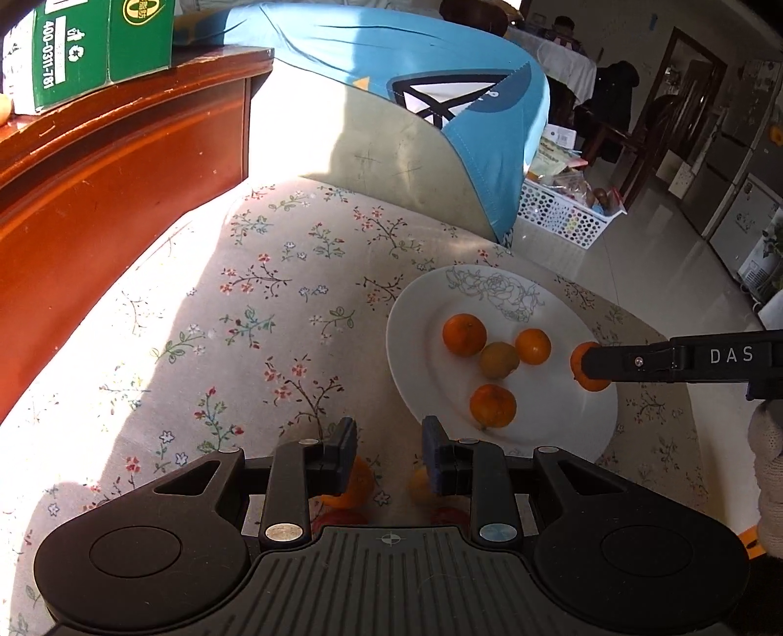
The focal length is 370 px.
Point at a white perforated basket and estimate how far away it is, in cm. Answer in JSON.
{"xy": [563, 215], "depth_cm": 111.1}
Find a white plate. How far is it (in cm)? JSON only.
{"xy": [431, 343], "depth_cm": 27.0}
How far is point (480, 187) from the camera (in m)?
0.338
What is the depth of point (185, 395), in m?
0.210
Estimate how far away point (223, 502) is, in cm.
7.0
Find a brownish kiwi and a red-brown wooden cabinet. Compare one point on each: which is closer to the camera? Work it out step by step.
Brownish kiwi: at (498, 361), depth ≈ 24.9 cm
Red-brown wooden cabinet: at (98, 196), depth ≈ 19.8 cm
Comparison: 19.8 < 24.9
Answer: red-brown wooden cabinet
